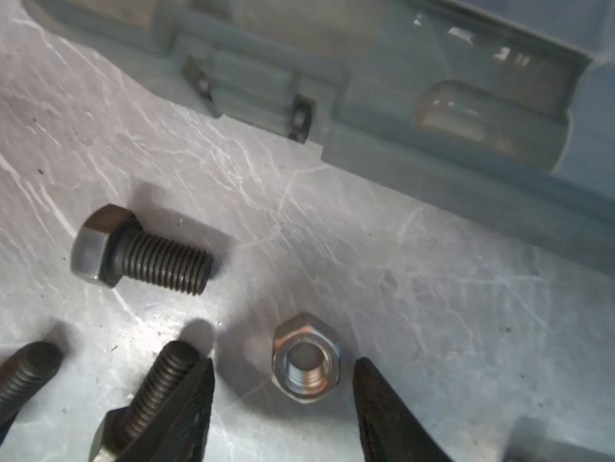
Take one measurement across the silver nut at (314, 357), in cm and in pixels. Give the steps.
Physical size ≈ 2.4 cm
Edges: (272, 357), (340, 358)
Apparent size = √((340 - 272)² + (358 - 357)²) = 68 px
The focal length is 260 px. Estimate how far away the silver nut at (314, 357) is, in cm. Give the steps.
Distance from the camera = focal length × physical size / apparent size = 260 × 2.4 / 68 = 9.2 cm
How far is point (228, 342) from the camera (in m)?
0.102
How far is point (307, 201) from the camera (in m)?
0.099
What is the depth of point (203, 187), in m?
0.101
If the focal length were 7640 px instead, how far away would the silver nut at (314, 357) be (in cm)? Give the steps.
Distance from the camera = focal length × physical size / apparent size = 7640 × 2.4 / 68 = 269.6 cm
